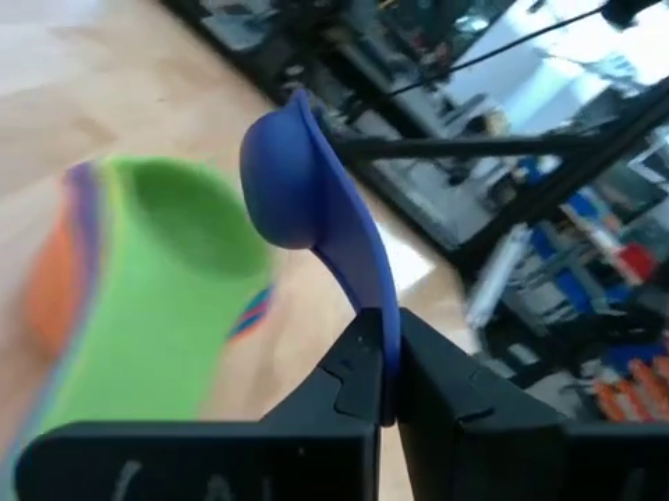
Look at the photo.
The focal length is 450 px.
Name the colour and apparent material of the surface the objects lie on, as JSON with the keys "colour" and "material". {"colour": "light tan", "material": "wood"}
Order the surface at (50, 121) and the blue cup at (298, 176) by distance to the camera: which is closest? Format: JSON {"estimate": "blue cup at (298, 176)"}
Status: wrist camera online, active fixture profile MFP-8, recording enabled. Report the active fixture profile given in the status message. The active fixture profile is MFP-8.
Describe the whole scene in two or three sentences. A black gripper holds a blue scoop-shaped object by its handle, above a pale wooden surface. A blurry bright green scoop-like object lies to the left, with orange and purple parts beside it. The background on the right is a cluttered, out-of-focus area with dark frame bars and assorted items.
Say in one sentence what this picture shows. It shows a close-up of a black gripper holding a blue scoop-like utensil near a colourful green one on a light wooden tabletop, with a cluttered room behind.
